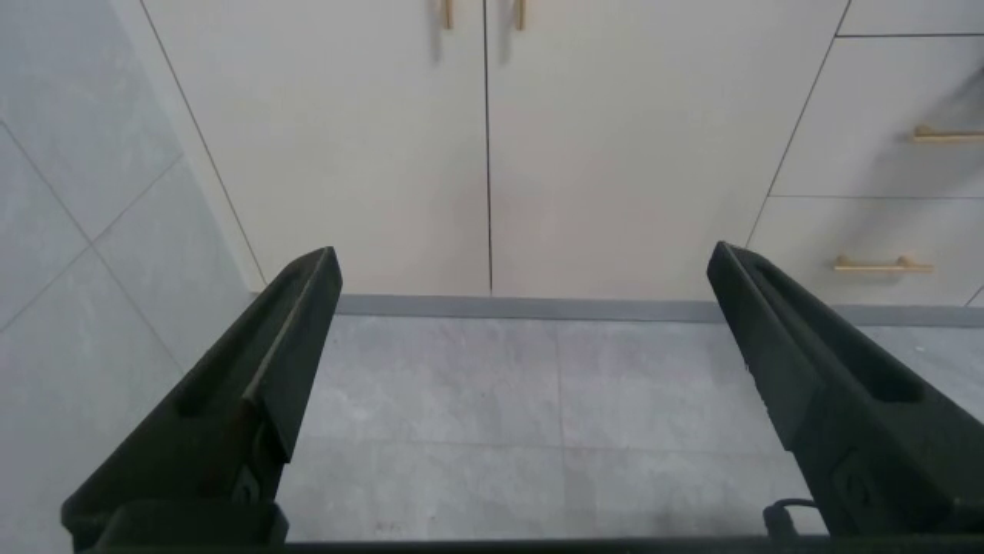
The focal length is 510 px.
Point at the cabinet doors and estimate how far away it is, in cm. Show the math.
Position in the image: (617, 139)
Opposite edges: (491, 150), (784, 150)
Span in pixels = 784 − 491 = 293 px
Actual span ≈ 41.8 cm
Depth = focal length × actual span ÷ span in pixels = 510 × 41.8 ÷ 293 = 72.8 cm
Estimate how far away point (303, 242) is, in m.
0.853
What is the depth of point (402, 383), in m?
0.939
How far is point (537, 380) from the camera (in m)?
0.941
